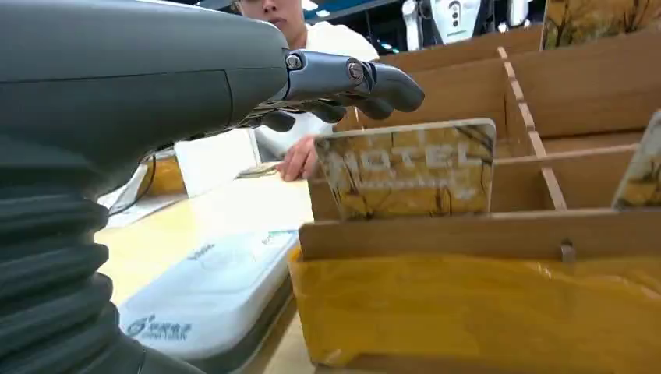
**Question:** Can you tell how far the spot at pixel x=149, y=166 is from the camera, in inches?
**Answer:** 23.4 in

